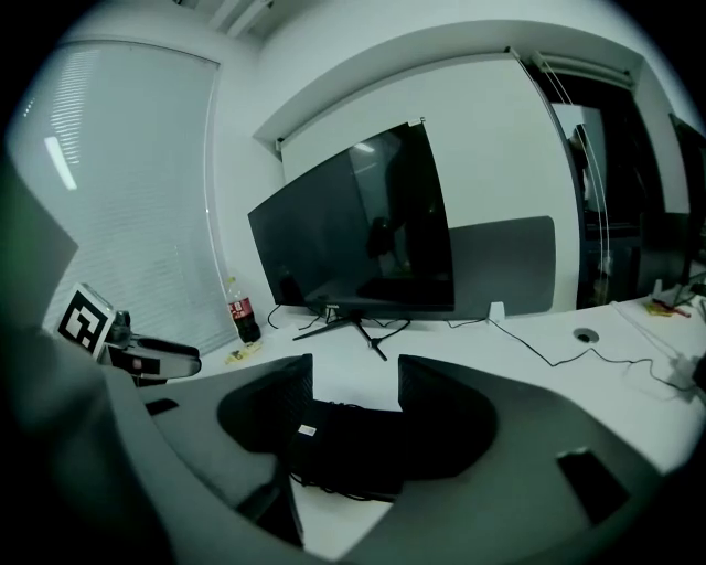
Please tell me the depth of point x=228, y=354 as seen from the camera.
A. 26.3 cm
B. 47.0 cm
B
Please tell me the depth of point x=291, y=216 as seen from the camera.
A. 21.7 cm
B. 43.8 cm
B
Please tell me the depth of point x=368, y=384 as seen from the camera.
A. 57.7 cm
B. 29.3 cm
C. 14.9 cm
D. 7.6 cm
B
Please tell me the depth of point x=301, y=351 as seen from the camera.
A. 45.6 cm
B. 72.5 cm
A
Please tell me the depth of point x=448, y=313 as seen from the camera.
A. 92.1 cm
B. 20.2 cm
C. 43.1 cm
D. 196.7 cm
C
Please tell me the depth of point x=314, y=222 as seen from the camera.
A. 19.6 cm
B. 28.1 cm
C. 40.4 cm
C
